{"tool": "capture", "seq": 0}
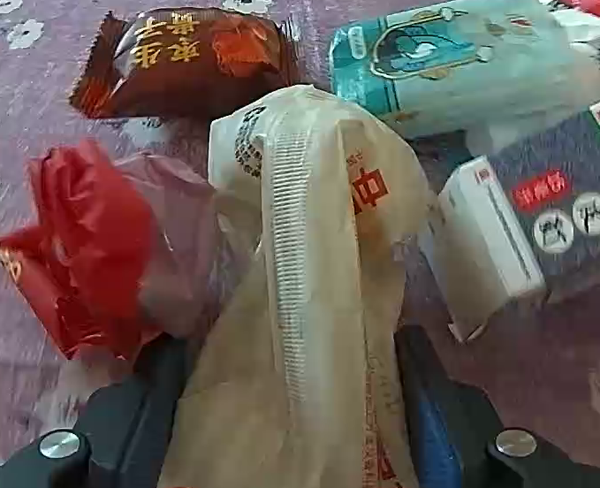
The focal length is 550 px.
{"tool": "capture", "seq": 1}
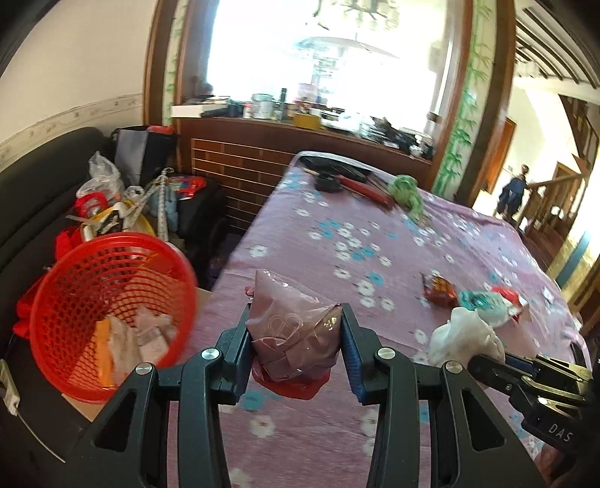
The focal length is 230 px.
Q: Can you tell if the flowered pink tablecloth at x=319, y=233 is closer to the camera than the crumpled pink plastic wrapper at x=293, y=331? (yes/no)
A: No
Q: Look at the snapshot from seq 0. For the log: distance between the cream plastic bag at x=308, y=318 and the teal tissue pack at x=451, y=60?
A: 9.6 centimetres or so.
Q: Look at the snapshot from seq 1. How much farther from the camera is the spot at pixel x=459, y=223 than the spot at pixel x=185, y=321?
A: Looks like 37.7 centimetres.
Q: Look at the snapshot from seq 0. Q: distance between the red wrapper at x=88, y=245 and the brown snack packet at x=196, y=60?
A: I get 8.3 centimetres.
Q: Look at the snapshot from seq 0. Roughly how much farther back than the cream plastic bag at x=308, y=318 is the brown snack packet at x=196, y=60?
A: Around 5.3 centimetres, I think.
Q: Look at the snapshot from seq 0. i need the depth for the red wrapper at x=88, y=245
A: The camera is 9.5 centimetres from the red wrapper at x=88, y=245.
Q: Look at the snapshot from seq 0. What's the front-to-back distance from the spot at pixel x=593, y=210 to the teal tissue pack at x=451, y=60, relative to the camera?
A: That's about 4.6 centimetres.
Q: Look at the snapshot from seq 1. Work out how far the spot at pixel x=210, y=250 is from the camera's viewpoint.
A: Approximately 94.7 centimetres.
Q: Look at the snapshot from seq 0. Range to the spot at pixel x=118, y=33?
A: Roughly 16.9 centimetres from the viewpoint.
